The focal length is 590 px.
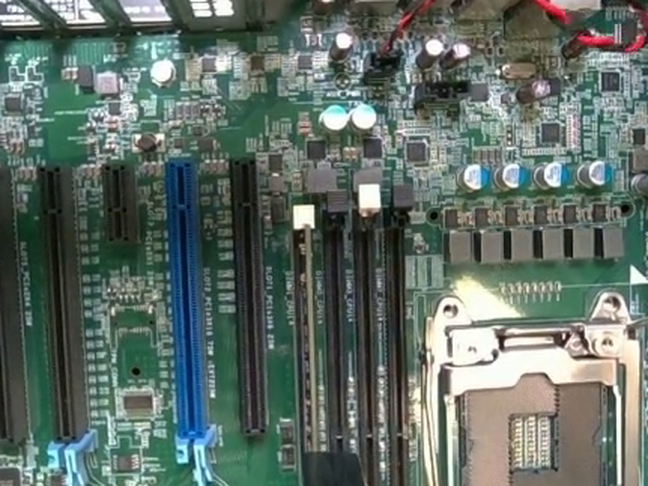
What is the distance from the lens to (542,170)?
199mm

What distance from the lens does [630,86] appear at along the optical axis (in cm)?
20.7

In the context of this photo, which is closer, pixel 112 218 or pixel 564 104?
pixel 112 218

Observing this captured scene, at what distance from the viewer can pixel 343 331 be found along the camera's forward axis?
200 mm

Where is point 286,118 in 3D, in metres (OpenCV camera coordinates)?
(-0.013, -0.042, 0.197)

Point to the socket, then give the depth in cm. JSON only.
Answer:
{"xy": [537, 438], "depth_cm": 20.9}

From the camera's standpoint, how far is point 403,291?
19.9 cm

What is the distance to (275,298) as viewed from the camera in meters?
0.20

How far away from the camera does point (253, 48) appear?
19.5 centimetres

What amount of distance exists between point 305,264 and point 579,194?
0.317 feet

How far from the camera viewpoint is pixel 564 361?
20.5 centimetres

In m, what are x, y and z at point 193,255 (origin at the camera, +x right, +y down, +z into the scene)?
(-0.042, 0.004, 0.187)

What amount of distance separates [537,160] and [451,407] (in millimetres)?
89

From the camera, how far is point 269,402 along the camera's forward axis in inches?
7.91

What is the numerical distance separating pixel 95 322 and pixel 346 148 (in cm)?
10.3

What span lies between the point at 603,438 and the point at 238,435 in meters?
0.13
